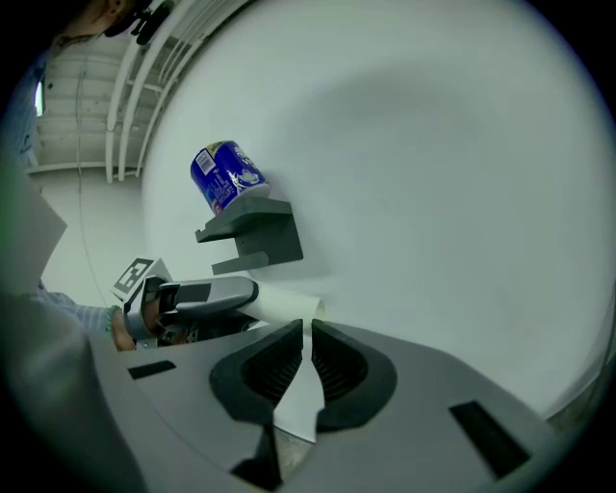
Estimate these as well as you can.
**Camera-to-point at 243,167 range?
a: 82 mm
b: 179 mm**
b

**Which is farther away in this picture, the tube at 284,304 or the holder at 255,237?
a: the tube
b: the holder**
b

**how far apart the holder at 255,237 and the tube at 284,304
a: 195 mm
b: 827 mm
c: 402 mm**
a

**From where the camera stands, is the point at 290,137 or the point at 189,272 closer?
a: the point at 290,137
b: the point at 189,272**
a

